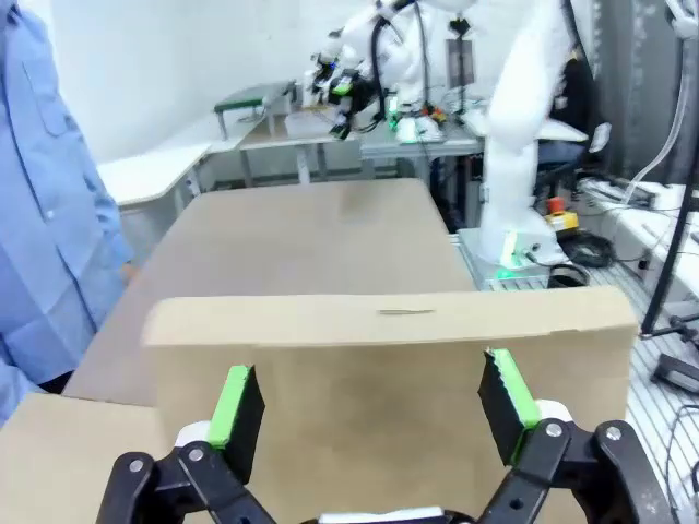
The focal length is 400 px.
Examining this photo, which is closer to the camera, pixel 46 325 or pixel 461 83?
pixel 46 325

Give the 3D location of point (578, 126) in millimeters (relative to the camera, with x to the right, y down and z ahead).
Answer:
(1184, -733, 1721)

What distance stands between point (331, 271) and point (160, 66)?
2777mm

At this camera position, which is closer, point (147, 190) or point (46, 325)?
point (46, 325)

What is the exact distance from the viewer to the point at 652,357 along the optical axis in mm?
580

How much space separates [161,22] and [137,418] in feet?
10.421

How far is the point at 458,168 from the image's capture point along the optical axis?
200.0cm

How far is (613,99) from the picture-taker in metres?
2.456

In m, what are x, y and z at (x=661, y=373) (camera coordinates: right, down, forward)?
(0.539, 0.183, 0.515)

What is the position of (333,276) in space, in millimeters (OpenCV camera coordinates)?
(-25, 14, 633)

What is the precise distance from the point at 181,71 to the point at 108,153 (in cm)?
125.5

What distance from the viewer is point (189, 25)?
8.921 feet

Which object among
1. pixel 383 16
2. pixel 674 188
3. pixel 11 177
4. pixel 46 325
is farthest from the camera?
pixel 674 188

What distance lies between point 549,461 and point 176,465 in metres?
0.090

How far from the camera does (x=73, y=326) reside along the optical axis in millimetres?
512

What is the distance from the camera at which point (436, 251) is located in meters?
0.679

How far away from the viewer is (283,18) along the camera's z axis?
271.3cm

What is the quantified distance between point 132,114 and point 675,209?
2.877m

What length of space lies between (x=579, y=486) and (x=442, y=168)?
88.01 inches

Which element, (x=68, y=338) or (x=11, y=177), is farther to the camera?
(x=68, y=338)

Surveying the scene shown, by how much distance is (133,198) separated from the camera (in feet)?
3.531

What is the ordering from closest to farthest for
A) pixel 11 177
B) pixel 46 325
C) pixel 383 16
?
pixel 11 177 < pixel 46 325 < pixel 383 16

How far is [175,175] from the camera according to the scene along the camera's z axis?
4.032ft
